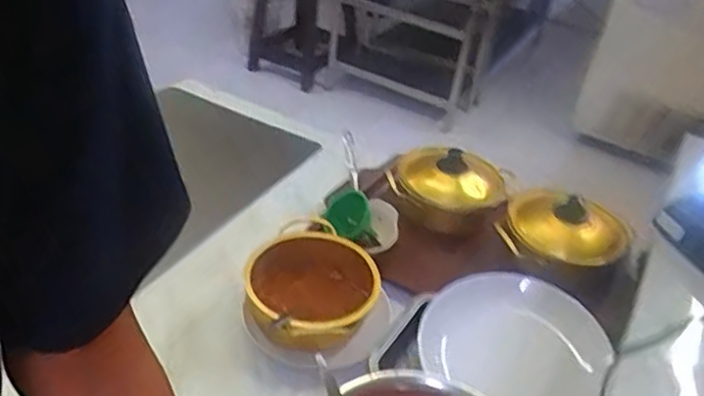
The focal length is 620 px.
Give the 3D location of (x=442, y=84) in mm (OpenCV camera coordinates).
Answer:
(394, -491, 2708)

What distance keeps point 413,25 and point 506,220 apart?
2025mm

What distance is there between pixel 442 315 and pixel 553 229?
0.243 m

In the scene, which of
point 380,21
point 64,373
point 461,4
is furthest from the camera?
point 380,21

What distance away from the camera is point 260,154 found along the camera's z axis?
2.052 metres

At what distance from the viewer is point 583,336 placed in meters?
0.753

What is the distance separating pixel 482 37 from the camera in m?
2.514

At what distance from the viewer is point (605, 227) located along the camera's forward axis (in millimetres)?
946

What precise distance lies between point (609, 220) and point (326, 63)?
215.0cm

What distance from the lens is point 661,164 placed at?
2.143 meters

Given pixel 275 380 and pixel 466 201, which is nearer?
pixel 275 380

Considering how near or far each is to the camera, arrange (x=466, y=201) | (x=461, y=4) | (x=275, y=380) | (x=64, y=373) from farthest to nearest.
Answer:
(x=461, y=4)
(x=466, y=201)
(x=275, y=380)
(x=64, y=373)

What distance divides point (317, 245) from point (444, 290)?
19.2 centimetres

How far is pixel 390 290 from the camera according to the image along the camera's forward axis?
0.876 m

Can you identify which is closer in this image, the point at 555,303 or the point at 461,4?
the point at 555,303

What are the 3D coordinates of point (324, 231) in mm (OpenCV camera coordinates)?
(-40, 49, 896)

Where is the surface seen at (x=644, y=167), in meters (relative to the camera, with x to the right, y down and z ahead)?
(1.065, -0.112, 2.270)

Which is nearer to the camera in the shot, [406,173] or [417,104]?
[406,173]

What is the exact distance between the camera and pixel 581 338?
0.750 meters

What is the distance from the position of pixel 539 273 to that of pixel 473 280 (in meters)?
0.101

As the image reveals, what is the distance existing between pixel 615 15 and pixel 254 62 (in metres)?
1.577

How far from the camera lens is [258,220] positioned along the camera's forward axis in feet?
3.249
